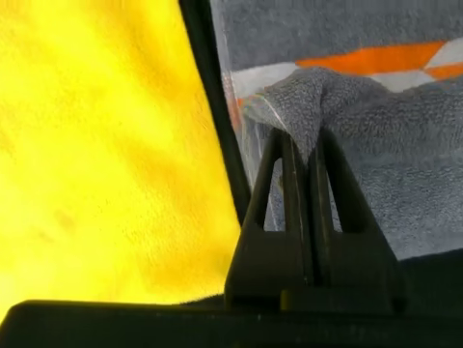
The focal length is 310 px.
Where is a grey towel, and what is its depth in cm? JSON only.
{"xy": [458, 144], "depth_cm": 16.9}
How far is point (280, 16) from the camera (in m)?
0.169
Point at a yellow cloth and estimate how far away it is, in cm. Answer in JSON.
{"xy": [95, 217], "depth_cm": 16.5}
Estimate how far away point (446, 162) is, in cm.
17.2
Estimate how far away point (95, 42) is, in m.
0.158
